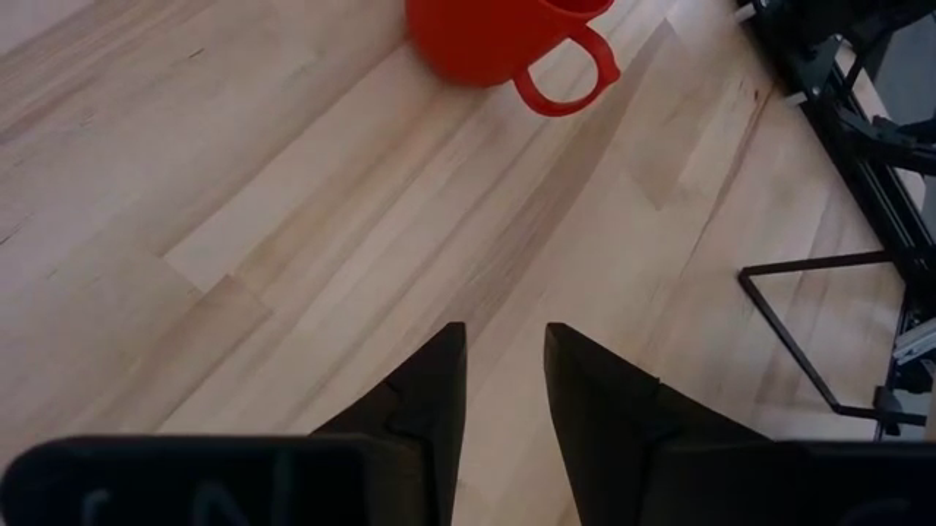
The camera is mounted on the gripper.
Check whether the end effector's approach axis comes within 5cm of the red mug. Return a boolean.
false
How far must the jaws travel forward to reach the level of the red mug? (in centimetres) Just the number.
17.0
